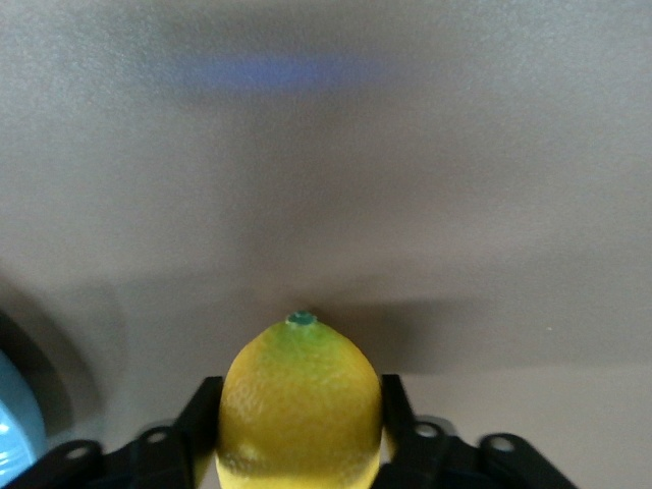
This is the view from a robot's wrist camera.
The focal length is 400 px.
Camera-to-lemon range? 12.0 centimeters.
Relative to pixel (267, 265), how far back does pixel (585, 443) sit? 2.4 centimeters.
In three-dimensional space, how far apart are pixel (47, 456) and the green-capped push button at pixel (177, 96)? Not in the image.
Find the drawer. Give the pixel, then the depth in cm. Not found.
